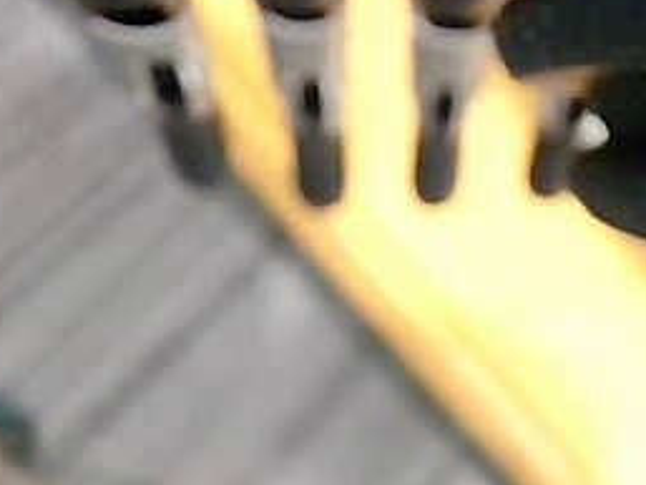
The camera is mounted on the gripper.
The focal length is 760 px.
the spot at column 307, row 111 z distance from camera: 15.9 cm
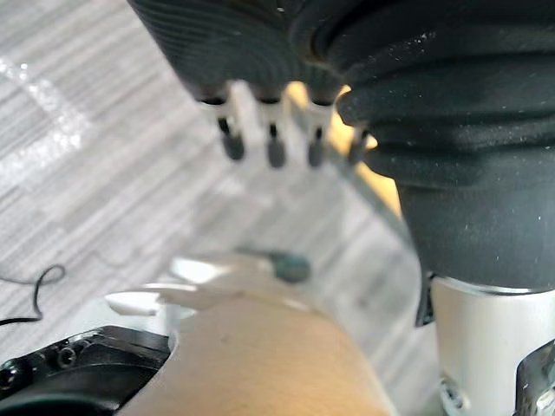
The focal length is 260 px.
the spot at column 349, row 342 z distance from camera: 12.7 cm
